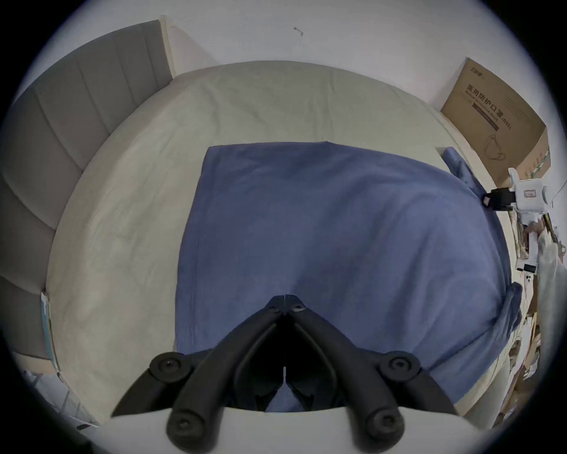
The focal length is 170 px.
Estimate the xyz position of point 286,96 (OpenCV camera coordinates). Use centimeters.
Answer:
(0.5, -27.8, 28.5)

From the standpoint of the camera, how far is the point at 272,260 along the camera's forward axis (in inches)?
5.69

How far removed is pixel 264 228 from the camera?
0.511ft

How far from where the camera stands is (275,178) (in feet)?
0.59

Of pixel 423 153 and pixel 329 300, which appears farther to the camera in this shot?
pixel 423 153

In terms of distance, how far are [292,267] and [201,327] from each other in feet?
0.32

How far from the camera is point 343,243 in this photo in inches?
6.05

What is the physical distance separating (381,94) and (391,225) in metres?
0.54

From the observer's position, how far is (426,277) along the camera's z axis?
5.38 inches

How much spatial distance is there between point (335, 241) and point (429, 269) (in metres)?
0.12

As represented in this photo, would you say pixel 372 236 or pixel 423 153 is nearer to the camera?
pixel 372 236

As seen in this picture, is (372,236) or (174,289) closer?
(174,289)

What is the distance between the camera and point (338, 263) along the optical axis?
14.6 cm

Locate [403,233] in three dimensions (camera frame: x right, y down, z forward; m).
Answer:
(0.133, 0.007, 0.156)

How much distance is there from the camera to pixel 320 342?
6.0cm

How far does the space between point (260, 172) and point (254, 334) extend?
16.2 cm

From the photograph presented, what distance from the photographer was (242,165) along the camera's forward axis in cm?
18.8

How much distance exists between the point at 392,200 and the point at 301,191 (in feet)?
0.36

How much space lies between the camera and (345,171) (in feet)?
0.62

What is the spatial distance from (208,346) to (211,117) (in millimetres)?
328

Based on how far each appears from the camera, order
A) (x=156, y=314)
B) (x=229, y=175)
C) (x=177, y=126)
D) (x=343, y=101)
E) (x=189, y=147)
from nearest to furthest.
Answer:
(x=156, y=314) → (x=229, y=175) → (x=189, y=147) → (x=177, y=126) → (x=343, y=101)

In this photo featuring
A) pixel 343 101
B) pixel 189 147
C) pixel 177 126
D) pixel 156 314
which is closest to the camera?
pixel 156 314

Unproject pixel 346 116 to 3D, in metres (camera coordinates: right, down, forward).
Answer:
(0.119, -0.213, 0.261)
